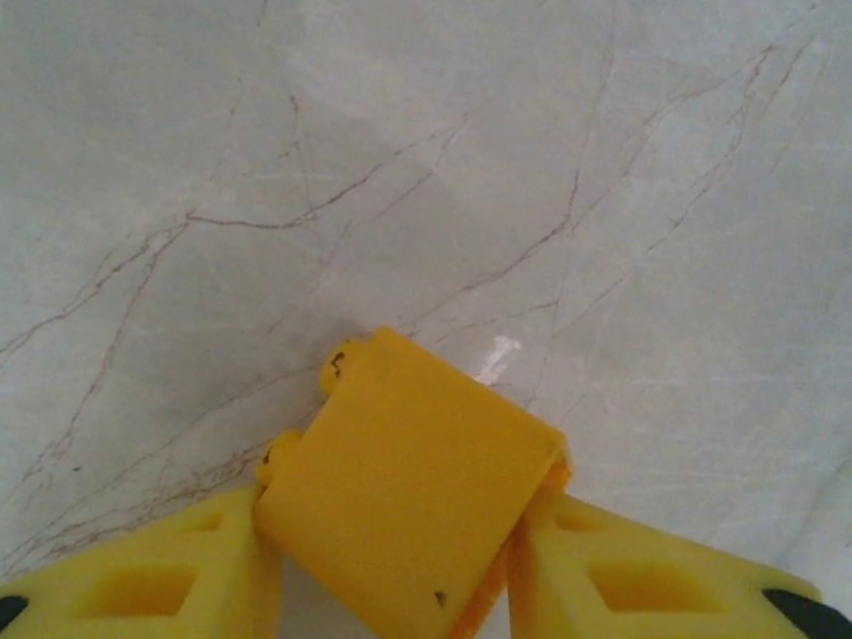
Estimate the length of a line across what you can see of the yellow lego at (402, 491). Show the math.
Physical span ≈ 3.1 cm
Endpoints: (339, 596), (471, 380)
Apparent span = sqrt((471 - 339)^2 + (596 - 380)^2) = 253 px
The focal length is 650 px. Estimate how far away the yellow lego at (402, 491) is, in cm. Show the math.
Depth = focal length * physical span / apparent span = 650 * 3.1 / 253 = 8.0 cm
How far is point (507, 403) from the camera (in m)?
0.08
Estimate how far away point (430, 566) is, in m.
0.08
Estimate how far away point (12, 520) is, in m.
0.09
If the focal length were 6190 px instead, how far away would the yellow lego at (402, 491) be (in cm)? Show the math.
Depth = focal length * physical span / apparent span = 6190 * 3.1 / 253 = 75.8 cm
